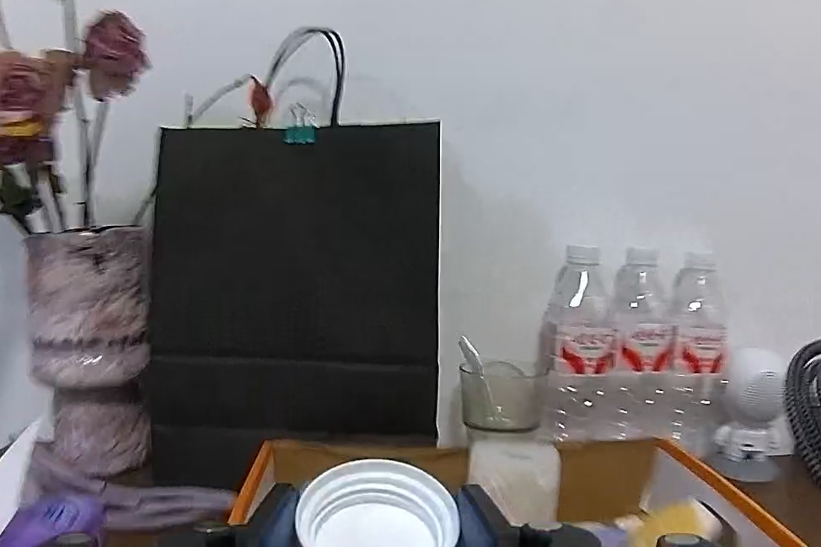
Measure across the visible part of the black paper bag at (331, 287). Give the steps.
Actual size ≈ 24.6 cm
Endpoints: (150, 285), (439, 289)
Size in pixels = sqrt((439 - 150)^2 + (289 - 285)^2) = 289 px
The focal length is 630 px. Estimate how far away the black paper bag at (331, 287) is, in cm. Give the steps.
Depth = focal length * actual size / size in pixels = 630 * 24.6 / 289 = 53.6 cm
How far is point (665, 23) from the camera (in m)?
0.548
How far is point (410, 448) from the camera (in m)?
0.480
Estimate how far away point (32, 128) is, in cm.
42.4
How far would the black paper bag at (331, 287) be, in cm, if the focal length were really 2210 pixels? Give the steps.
Depth = focal length * actual size / size in pixels = 2210 * 24.6 / 289 = 188.1 cm
